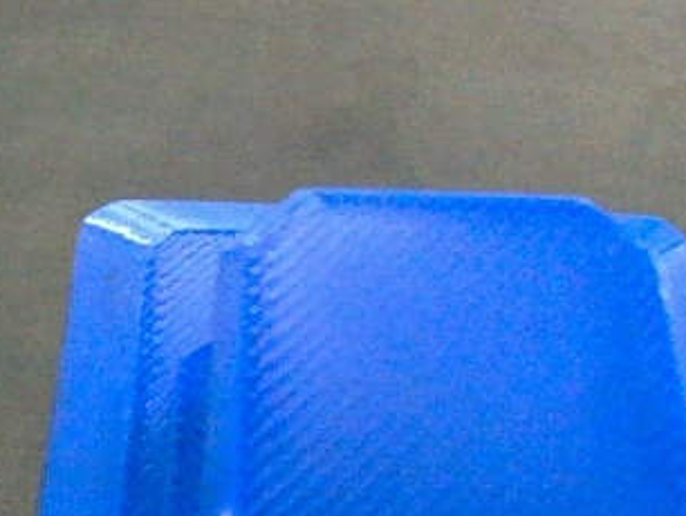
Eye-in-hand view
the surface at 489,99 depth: 662 mm
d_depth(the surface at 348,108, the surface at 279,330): 559 mm
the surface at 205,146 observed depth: 557 mm
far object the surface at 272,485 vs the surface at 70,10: The surface at 70,10
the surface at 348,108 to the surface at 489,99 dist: 106 mm
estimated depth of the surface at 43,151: 530 mm
